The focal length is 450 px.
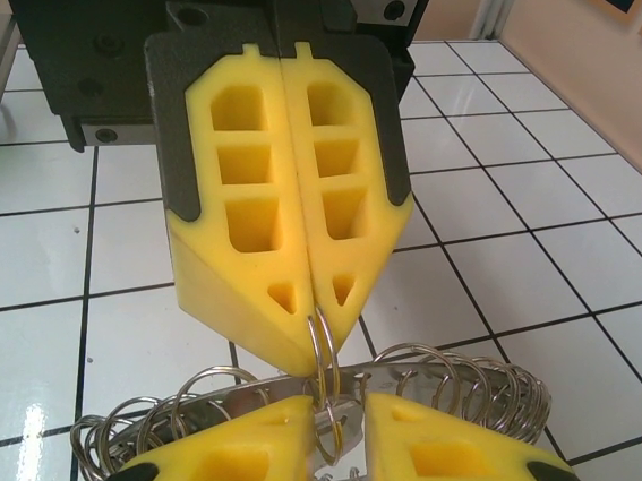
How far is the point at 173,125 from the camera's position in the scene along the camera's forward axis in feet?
0.28

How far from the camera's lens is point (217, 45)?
0.305 ft

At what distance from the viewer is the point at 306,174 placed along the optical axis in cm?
9.2

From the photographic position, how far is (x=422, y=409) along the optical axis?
0.08 metres

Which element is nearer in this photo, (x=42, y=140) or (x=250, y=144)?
(x=250, y=144)

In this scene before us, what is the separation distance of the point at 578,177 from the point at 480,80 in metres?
0.21

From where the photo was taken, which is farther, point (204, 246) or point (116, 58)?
point (116, 58)

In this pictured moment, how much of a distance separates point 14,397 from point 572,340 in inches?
15.97

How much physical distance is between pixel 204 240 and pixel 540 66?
0.76m

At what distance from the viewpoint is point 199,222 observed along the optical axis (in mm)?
83

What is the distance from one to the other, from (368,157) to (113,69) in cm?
6.7

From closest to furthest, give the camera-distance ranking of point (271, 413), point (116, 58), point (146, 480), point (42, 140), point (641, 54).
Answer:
point (146, 480) → point (271, 413) → point (116, 58) → point (42, 140) → point (641, 54)

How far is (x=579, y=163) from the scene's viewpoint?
52.5 centimetres

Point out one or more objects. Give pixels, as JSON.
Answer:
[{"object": "small double-wire ring", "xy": [325, 345]}, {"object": "grey keyring", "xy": [407, 374]}]

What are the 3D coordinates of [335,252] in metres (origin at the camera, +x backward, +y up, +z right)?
(-0.090, -0.003, 0.003)

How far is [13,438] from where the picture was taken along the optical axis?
0.27m

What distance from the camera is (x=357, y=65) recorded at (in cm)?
10.1

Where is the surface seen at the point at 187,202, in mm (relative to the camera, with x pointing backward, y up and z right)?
(-83, 7, -25)
